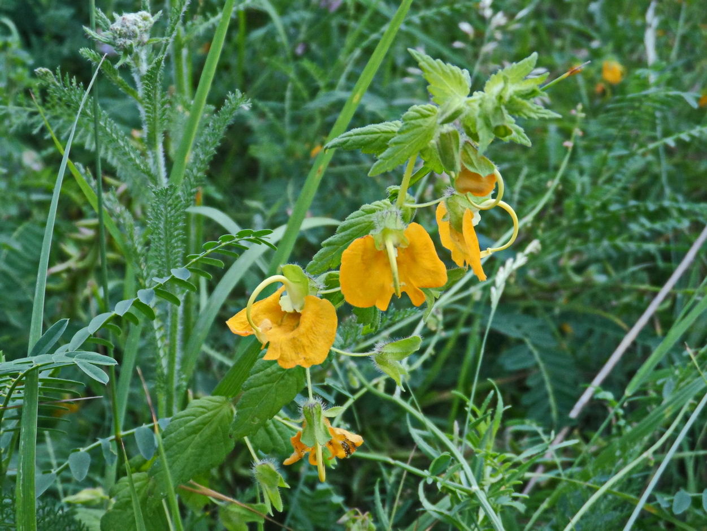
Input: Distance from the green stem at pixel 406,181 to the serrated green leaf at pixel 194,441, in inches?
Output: 3.6
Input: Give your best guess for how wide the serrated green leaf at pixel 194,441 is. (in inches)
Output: 0.7
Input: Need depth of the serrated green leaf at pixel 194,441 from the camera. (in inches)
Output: 10.2
